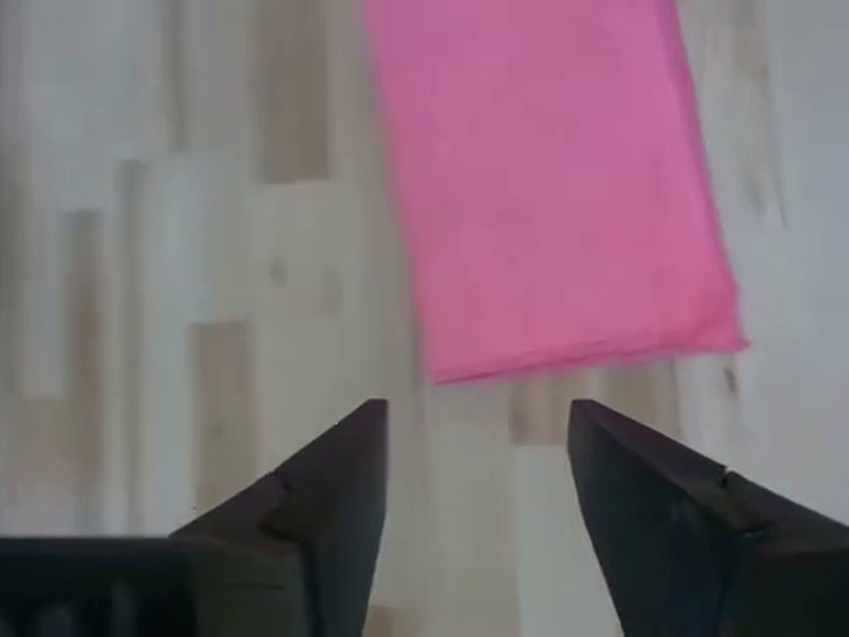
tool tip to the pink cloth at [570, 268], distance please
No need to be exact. Looks like 7 in.
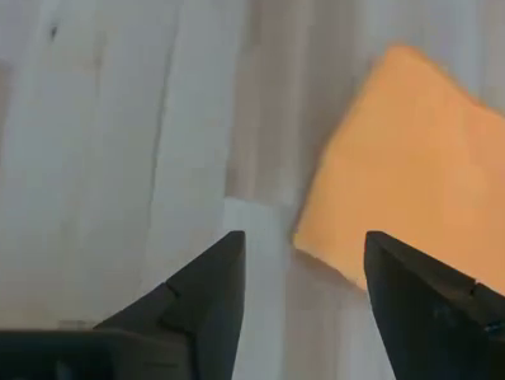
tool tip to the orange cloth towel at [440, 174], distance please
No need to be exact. Looks like 8 in.
